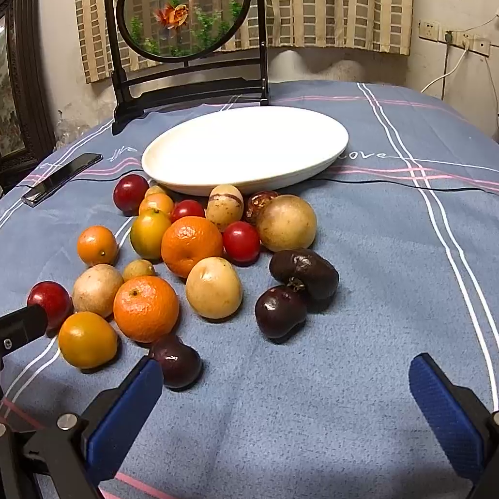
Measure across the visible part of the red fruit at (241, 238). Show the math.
Physical span ≈ 3.1 cm
Edge pixels: (241, 221), (241, 264)
Span in pixels = 264 − 221 = 43 px
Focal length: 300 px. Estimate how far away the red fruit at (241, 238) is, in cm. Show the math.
Distance from the camera = focal length × physical span ÷ span in pixels = 300 × 3.1 ÷ 43 = 21.6 cm
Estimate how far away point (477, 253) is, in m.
0.220
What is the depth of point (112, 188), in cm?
33.1
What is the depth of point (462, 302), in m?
0.186
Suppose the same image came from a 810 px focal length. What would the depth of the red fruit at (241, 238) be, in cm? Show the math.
Distance from the camera = focal length × physical span ÷ span in pixels = 810 × 3.1 ÷ 43 = 58.4 cm
